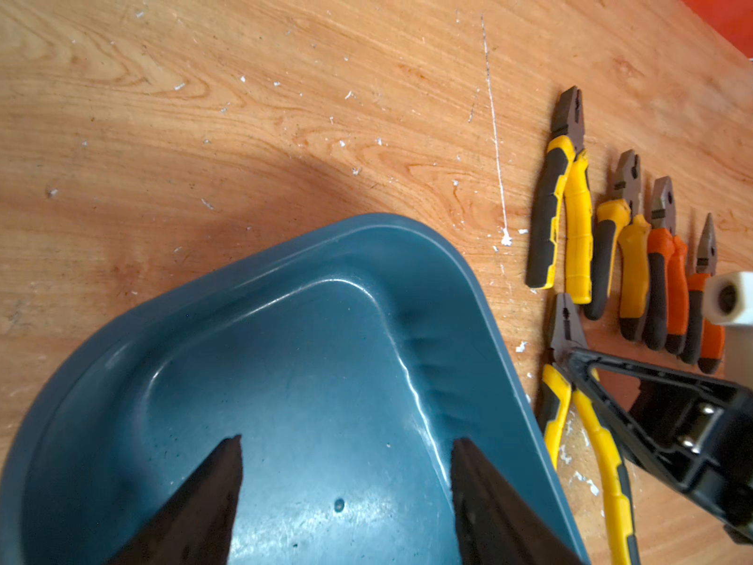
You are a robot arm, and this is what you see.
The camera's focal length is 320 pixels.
offset from gripper axis to the yellow pliers at column 564, row 173: right by 17.8 cm, up by 4.1 cm
TCP approach distance the yellow pliers at column 564, row 173: 19.5 cm
